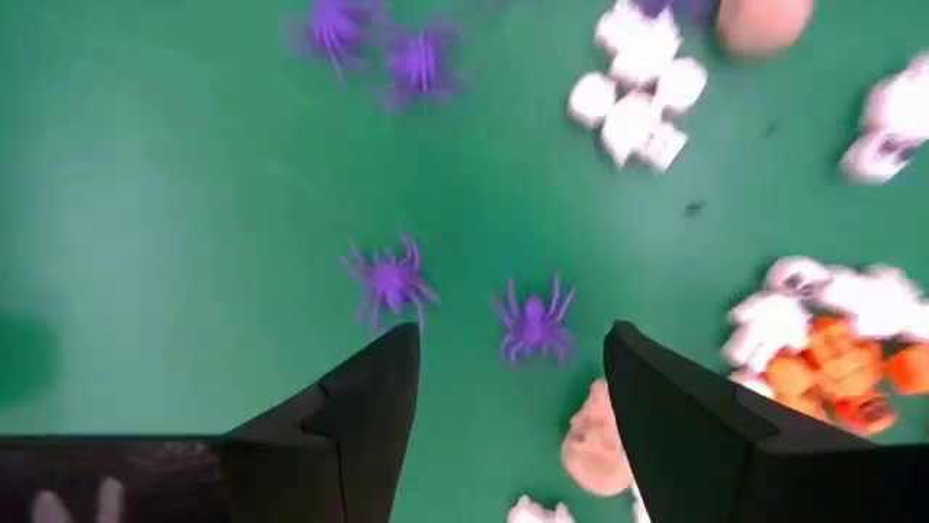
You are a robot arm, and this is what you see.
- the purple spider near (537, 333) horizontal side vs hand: Right.
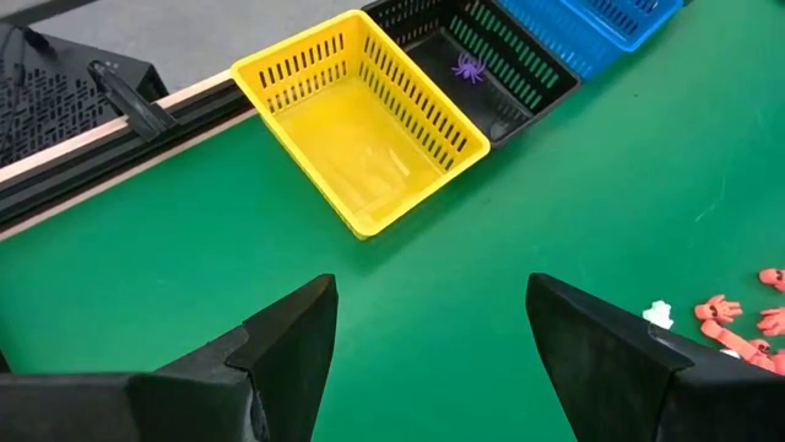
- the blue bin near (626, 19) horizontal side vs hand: Right.
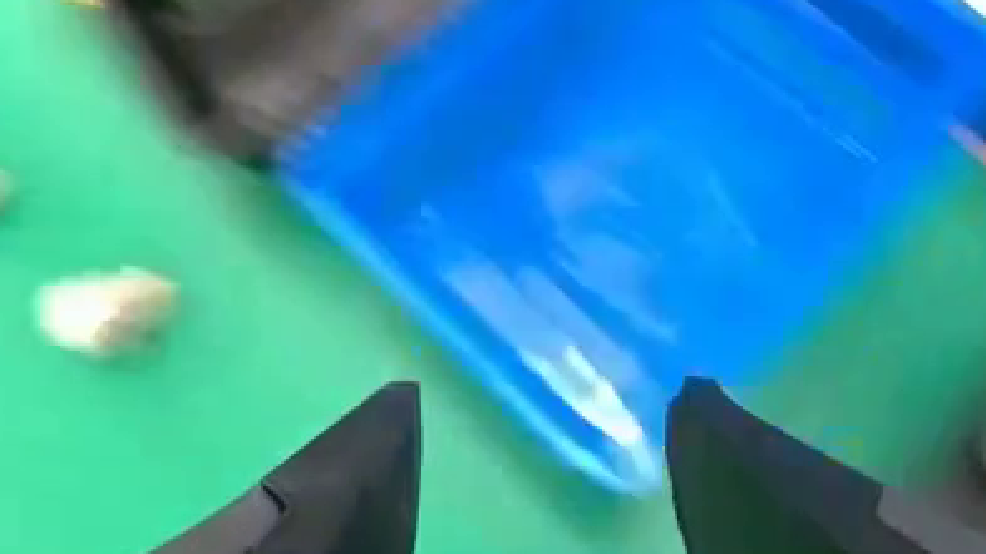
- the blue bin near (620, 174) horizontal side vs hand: Right.
